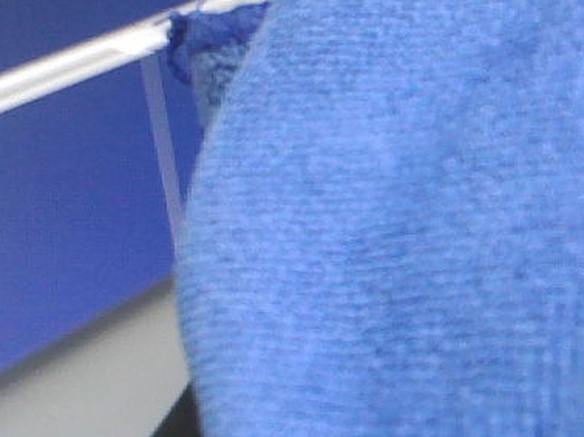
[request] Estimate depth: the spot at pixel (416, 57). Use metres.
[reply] 0.10 m
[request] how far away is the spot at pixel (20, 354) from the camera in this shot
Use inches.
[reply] 44 in
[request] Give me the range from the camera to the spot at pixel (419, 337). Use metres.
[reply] 0.09 m
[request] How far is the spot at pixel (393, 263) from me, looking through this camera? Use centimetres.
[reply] 9 cm
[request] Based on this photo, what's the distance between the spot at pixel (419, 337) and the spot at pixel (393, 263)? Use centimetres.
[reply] 1 cm
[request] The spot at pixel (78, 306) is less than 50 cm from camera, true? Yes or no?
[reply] no
